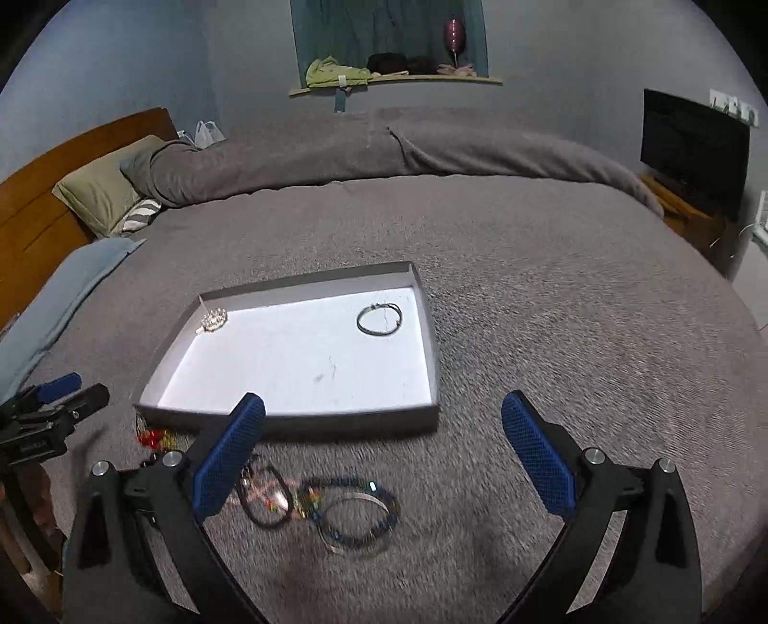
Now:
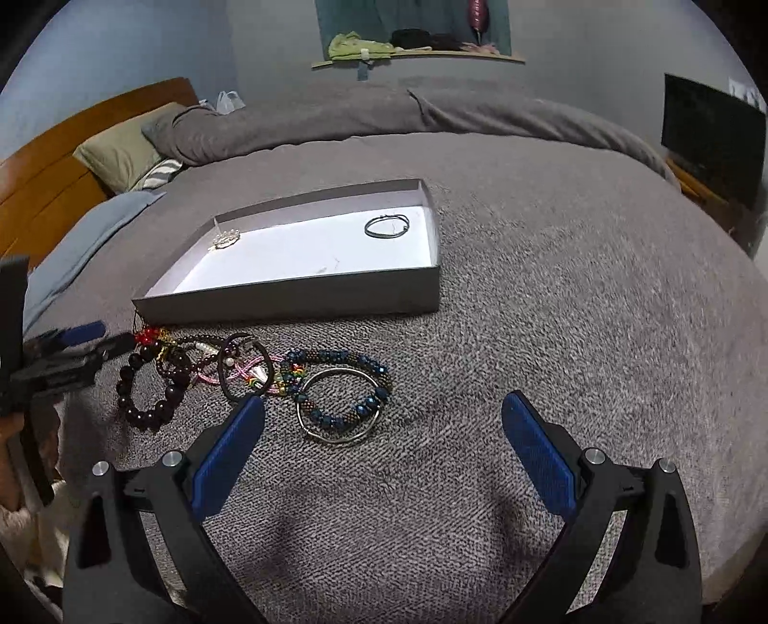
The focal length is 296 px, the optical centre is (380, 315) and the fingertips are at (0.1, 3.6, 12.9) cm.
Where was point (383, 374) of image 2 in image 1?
[392, 501]
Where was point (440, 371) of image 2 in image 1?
[442, 496]
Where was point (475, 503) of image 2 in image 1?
[473, 590]
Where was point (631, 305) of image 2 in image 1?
[617, 397]
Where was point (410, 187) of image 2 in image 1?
[400, 270]
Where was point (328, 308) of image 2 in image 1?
[332, 431]
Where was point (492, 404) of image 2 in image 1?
[485, 516]
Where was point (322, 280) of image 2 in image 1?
[327, 417]
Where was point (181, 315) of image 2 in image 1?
[184, 425]
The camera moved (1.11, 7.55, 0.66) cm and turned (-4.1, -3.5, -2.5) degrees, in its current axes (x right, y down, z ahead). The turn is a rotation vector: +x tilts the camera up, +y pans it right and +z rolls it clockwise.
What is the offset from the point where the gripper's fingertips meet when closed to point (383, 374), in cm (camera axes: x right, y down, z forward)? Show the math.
Same point in image 1: (392, 501)
Lens distortion: too large to triangulate
Depth ≈ 16.4 cm
Right of the camera = (x - centre x) × depth / focal length = (383 - 380) × 16.4 / 296 = 0.2 cm
Down from the camera = (y - centre y) × depth / focal length = (374 - 315) × 16.4 / 296 = 3.3 cm
From the fingertips = (right, down, depth) - fingertips = (0.2, 3.3, 16.4) - (0.1, 3.6, 12.9) = (0.1, -0.3, 3.5) cm
Between the fingers? no
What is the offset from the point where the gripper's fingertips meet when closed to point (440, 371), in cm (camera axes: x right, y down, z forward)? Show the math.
Same point in image 1: (442, 496)
Lens distortion: too large to triangulate
Depth ≈ 16.4 cm
Right of the camera = (x - centre x) × depth / focal length = (440 - 380) × 16.4 / 296 = 3.3 cm
Down from the camera = (y - centre y) × depth / focal length = (371 - 315) × 16.4 / 296 = 3.1 cm
From the fingertips = (right, down, depth) - fingertips = (3.3, 3.1, 16.4) - (0.1, 3.6, 12.9) = (3.2, -0.5, 3.5) cm
Between the fingers? no
